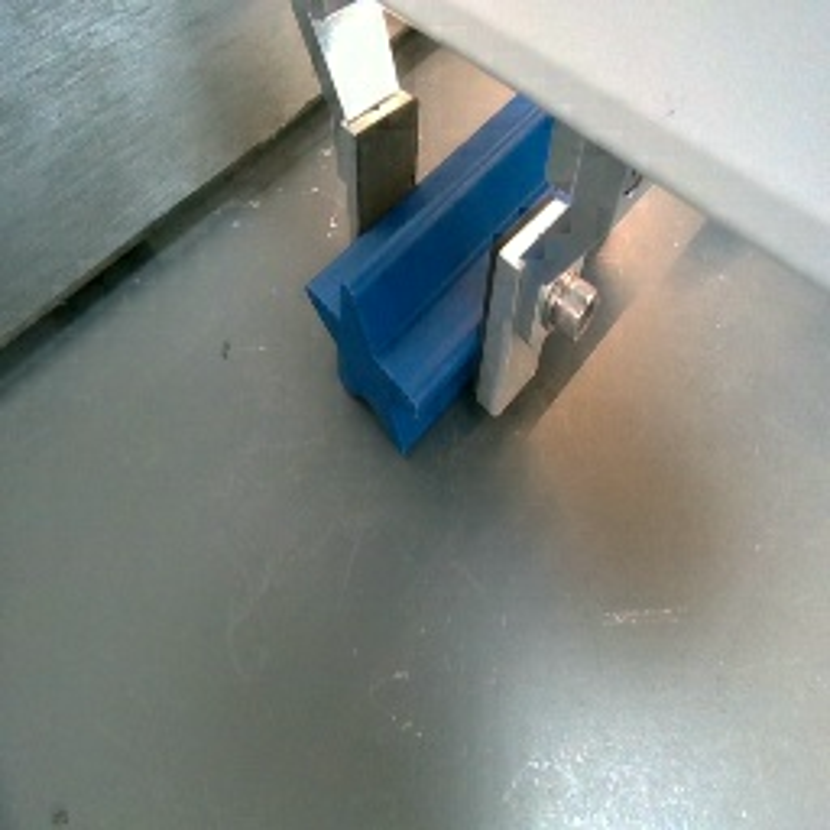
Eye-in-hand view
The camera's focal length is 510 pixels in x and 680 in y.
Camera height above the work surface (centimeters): 12
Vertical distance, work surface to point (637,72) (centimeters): 9
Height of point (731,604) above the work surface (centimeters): 0
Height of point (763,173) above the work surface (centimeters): 9
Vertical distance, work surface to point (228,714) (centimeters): 0
